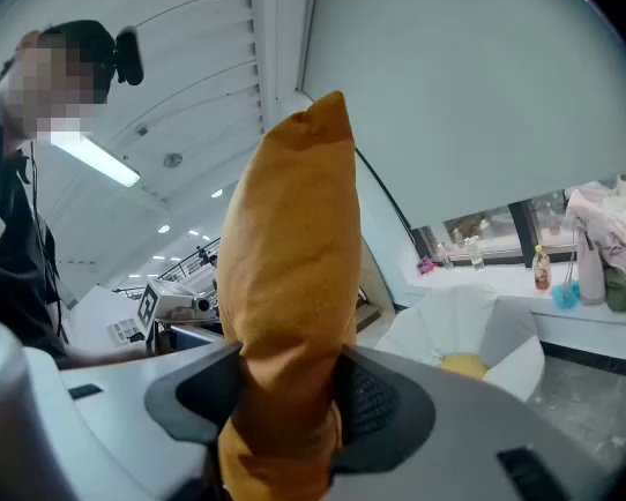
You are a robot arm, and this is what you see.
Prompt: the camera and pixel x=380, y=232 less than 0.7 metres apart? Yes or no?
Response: No.

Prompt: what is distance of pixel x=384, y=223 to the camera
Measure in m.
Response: 1.54 metres.

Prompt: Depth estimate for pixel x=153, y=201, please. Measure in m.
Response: 1.86 metres.

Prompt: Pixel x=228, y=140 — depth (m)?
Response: 2.02 metres.

